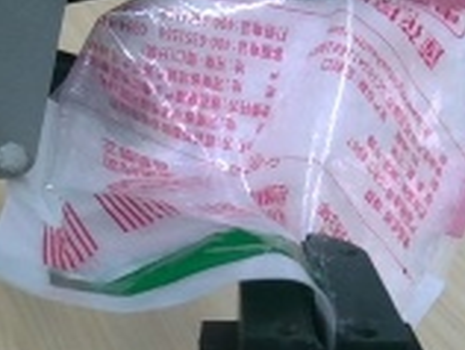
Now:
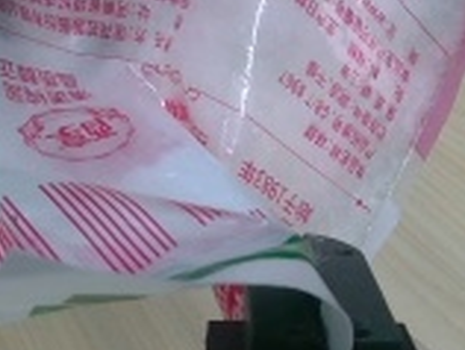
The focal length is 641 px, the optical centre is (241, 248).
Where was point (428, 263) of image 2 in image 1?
[459, 335]
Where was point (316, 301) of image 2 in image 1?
on the gripper
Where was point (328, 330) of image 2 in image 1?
on the gripper
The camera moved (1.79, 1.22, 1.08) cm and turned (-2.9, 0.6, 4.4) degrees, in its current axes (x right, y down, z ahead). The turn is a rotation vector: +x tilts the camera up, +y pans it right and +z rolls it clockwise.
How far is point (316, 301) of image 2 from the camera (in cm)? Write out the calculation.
Same point in image 1: it moves with the camera, so can't triangulate
Depth ≈ 9.2 cm
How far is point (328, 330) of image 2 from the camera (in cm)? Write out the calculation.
Same point in image 1: it moves with the camera, so can't triangulate
Depth ≈ 8.6 cm
